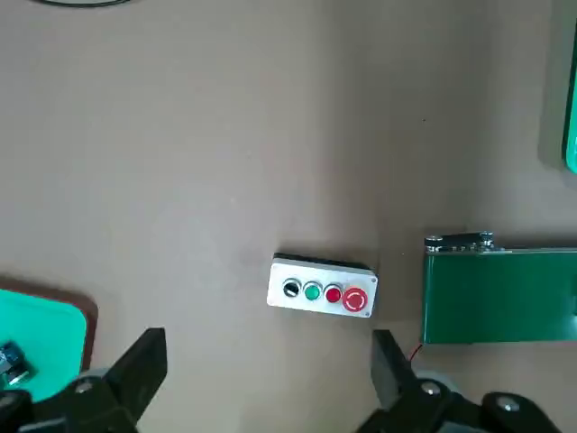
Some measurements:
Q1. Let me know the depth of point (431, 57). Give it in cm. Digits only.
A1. 56.6

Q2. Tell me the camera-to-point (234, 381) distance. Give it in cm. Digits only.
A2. 65.3

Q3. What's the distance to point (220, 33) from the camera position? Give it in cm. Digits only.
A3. 55.8

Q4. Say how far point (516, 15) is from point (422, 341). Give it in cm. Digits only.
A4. 55.0

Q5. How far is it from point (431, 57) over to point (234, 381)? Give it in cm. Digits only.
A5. 66.4

